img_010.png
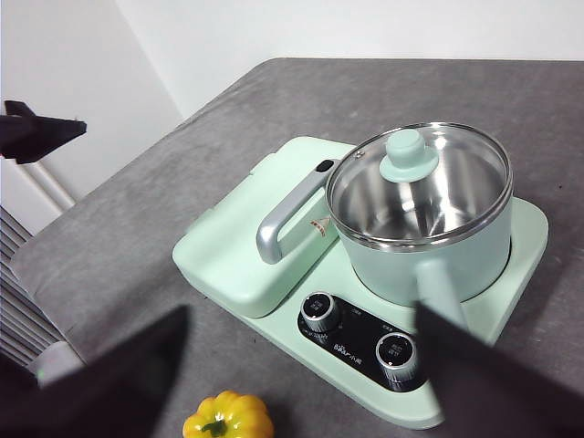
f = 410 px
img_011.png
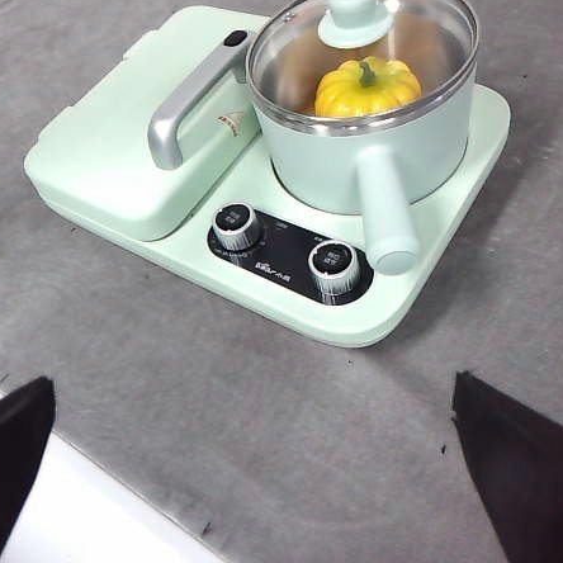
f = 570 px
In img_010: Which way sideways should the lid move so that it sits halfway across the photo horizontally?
left
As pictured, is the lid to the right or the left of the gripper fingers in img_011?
right
